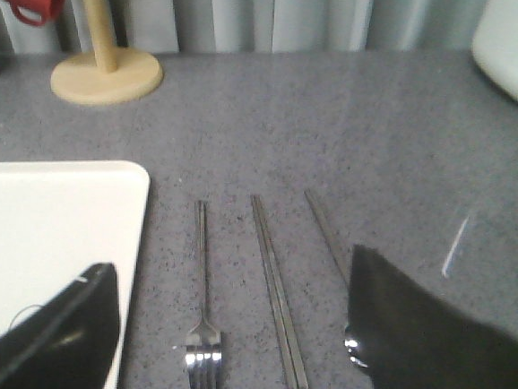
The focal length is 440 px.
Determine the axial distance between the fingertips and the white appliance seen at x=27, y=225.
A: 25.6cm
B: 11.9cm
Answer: A
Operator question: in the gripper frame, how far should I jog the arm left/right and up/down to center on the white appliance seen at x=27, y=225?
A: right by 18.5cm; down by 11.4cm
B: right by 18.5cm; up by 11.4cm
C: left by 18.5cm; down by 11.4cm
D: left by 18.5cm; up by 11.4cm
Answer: C
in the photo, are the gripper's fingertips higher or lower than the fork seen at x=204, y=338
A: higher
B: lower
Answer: A
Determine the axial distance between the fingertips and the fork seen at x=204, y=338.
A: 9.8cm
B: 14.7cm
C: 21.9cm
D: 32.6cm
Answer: B
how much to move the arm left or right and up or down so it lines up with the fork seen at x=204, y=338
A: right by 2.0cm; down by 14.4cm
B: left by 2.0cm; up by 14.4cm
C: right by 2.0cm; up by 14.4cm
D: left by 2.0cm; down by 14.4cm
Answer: D
